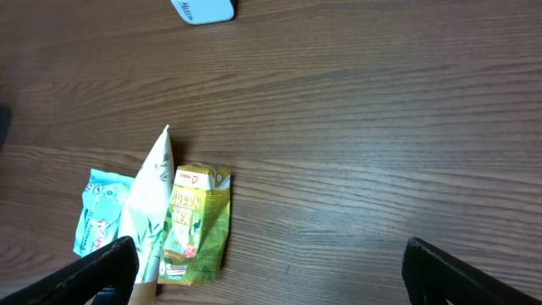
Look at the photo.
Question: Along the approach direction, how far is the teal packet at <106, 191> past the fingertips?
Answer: 237 millimeters.

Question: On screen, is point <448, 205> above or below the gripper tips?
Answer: Above.

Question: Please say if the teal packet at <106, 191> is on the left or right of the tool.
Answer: Left.

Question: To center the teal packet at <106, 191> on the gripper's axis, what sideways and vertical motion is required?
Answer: 219 millimeters left, 130 millimeters down.

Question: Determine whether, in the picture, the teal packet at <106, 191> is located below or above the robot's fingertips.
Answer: Above.

